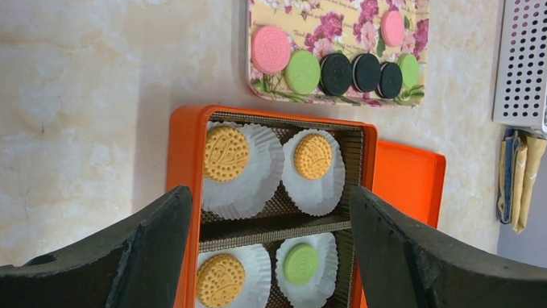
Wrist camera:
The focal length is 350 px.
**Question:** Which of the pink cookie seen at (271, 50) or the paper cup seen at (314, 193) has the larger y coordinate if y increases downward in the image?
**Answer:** the paper cup

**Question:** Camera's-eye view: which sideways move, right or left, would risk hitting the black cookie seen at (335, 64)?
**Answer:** right

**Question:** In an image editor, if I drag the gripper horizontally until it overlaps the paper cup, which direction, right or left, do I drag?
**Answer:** right

